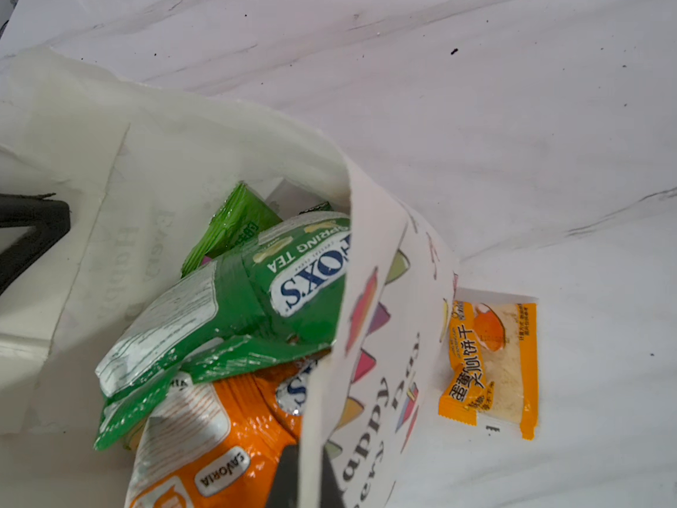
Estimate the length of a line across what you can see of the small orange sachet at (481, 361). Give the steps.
Actual size ≈ 6.8 cm
Opposite edges: (448, 357), (537, 369)
Apparent size = √((537 − 448)² + (369 − 357)²) = 90 px
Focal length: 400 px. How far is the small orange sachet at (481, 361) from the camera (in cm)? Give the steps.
Depth = focal length × actual size / apparent size = 400 × 6.8 / 90 = 30.2 cm
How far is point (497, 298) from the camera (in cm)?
34.0
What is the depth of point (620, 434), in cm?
29.7
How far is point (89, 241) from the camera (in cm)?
19.8
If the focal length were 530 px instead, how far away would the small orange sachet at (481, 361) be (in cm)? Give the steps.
Depth = focal length × actual size / apparent size = 530 × 6.8 / 90 = 40.0 cm
